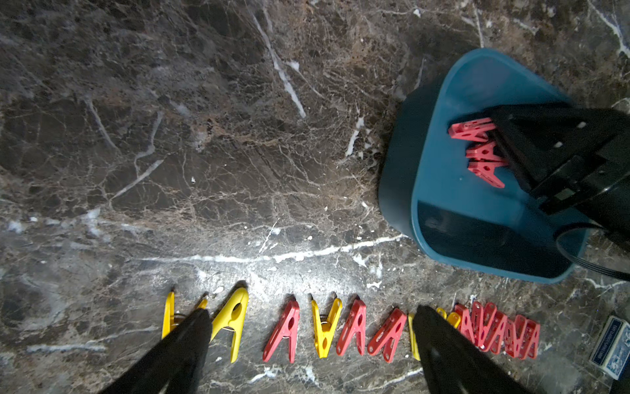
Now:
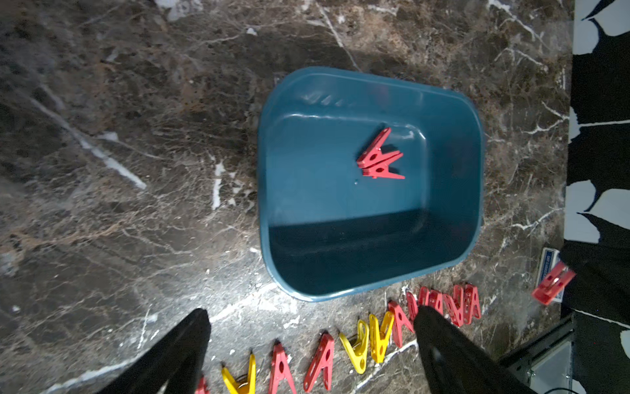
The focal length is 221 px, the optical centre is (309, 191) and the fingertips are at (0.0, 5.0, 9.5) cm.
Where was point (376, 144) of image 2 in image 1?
[491, 145]
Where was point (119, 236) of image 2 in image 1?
[275, 151]
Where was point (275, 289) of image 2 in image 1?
[371, 247]
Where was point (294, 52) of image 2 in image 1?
[443, 41]
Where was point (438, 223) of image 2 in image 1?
[523, 242]
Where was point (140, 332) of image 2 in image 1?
[265, 239]
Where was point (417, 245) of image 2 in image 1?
[499, 254]
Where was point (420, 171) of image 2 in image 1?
[517, 189]
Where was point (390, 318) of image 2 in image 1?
[455, 319]
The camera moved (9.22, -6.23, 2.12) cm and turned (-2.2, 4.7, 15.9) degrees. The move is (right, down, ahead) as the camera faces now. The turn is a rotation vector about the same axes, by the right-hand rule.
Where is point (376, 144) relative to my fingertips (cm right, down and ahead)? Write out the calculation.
Same point in image 1: (491, 145)
Lens distortion: small
Without the rotation = (491, 145) rotated by (2.2, -4.7, -15.9) degrees = (445, 95)
Disparity in x = 445 - 376 = 69 px
Pixels from centre = 445 - 309 = 136 px
Depth = (focal length · move right - pixels from centre · move ahead) / disparity = (221 · 9.22 - 136 · 2.12) / 69 = (2037.62 - 288.32) / 69 = 1749.3 / 69 = 25.4 cm
Right of the camera ≈ 7.7 cm
Down from the camera ≈ -5.1 cm
From the fingertips = (right, down, depth) - fingertips = (7.7, -5.1, 25.4) - (0.0, 5.0, 9.5) = (7.7, -10.1, 15.9) cm
Would closing now pinch that exact spot? no
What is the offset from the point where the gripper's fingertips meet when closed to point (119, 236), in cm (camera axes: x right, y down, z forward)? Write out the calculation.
Same point in image 1: (275, 151)
Lens distortion: small
Without the rotation = (275, 151) rotated by (2.2, -4.7, -15.9) degrees = (245, 155)
Disparity in x = 245 - 119 = 126 px
Pixels from centre = 245 - 309 = -64 px
Depth = (focal length · move right - pixels from centre · move ahead) / disparity = (221 · 9.22 - (-64) · 2.12) / 126 = (2037.62 - (-135.68)) / 126 = 2173.3 / 126 = 17.2 cm
Right of the camera ≈ -14.7 cm
Down from the camera ≈ 3.3 cm
From the fingertips = (right, down, depth) - fingertips = (-14.7, 3.3, 17.2) - (0.0, 5.0, 9.5) = (-14.7, -1.7, 7.7) cm
Would closing now pinch that exact spot? no
